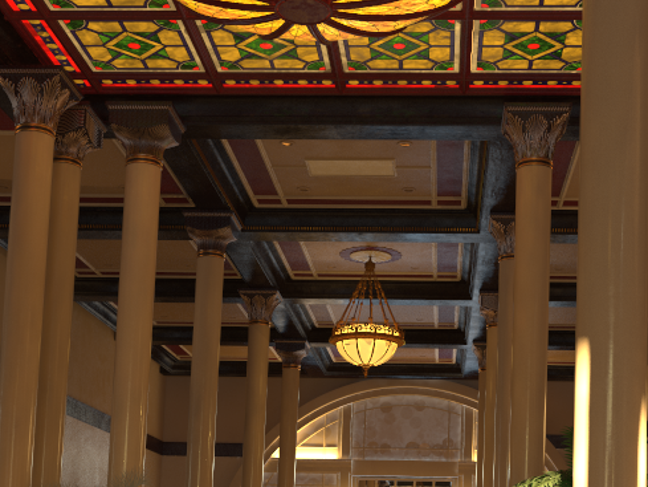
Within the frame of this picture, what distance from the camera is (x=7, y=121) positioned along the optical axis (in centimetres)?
1356

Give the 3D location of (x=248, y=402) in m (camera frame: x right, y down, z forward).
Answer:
(-1.22, 2.60, 18.88)

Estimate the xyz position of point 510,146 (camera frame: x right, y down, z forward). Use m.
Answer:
(2.01, -1.02, 12.76)

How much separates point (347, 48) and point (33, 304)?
3.76m

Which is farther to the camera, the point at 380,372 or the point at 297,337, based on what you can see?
the point at 380,372

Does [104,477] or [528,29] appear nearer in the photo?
[528,29]

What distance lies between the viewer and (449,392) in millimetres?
27094

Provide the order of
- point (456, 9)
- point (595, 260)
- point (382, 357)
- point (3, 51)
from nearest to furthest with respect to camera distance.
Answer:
point (595, 260) → point (456, 9) → point (3, 51) → point (382, 357)

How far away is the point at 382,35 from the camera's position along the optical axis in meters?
10.2

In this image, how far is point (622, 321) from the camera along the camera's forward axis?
17.9ft

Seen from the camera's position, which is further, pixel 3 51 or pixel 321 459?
pixel 321 459

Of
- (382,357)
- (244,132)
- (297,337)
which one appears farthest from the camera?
(297,337)

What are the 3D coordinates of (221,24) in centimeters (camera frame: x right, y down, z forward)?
(-85, -175, 1006)

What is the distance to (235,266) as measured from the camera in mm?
17945

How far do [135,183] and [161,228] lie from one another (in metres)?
4.38

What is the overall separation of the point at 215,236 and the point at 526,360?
220 inches

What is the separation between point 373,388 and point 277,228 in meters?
11.9

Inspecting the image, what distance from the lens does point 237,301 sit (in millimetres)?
20201

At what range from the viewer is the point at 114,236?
16682mm

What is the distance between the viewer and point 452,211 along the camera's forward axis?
15.8m

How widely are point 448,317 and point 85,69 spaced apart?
1165 cm

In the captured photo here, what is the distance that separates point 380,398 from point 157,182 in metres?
16.2

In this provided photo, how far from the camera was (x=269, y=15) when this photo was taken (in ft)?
31.4
